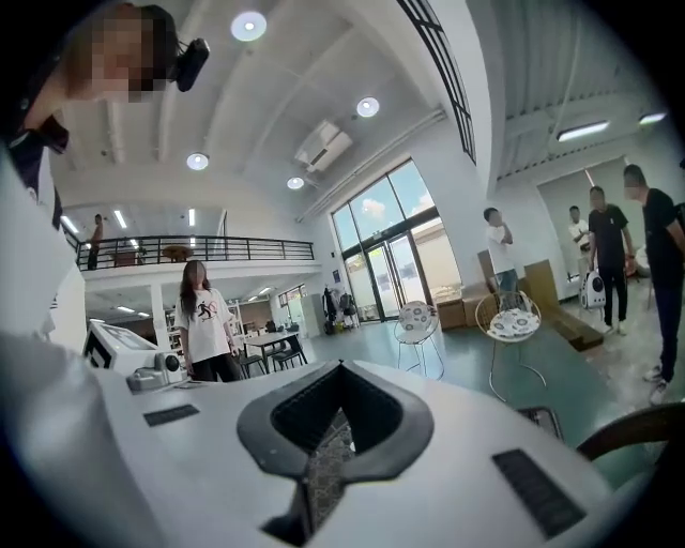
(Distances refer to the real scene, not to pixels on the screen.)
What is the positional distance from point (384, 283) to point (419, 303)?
2.834 meters

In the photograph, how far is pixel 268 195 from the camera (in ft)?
16.480

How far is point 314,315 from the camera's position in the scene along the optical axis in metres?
5.372

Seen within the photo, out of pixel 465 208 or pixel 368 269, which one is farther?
pixel 368 269

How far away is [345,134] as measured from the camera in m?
3.196

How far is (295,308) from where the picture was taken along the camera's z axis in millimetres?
5980

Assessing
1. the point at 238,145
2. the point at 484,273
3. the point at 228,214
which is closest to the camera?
the point at 484,273

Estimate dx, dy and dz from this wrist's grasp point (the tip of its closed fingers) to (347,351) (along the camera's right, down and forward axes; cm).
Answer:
(8.9, 135.7, 292.1)

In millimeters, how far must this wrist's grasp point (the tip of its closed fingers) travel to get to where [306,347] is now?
4386

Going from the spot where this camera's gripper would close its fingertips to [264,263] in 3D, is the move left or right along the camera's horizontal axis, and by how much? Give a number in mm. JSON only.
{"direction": "left", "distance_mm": 2183}

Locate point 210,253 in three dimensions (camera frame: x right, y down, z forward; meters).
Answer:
(-3.409, -0.685, 3.462)

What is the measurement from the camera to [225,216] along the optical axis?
3.916m

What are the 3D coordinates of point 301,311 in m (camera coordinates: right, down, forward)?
(-1.535, 1.187, 5.792)

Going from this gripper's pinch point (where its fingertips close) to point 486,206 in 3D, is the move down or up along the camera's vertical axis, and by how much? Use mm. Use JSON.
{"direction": "up", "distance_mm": 1594}

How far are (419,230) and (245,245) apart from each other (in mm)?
4721

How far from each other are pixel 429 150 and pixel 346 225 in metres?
3.317

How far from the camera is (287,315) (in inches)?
244.95

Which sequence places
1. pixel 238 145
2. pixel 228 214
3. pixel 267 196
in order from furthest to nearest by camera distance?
pixel 267 196
pixel 228 214
pixel 238 145

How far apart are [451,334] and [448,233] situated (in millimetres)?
2232

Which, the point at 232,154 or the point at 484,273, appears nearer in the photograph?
the point at 484,273

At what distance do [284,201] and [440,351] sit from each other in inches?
250.48

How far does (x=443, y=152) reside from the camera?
2914mm

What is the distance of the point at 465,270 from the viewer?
3.048 meters

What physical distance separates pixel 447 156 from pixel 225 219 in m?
6.040

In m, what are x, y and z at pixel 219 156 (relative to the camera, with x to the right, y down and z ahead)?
(-3.302, -3.301, 3.099)

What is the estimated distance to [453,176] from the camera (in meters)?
2.911

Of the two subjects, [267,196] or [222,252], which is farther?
[267,196]
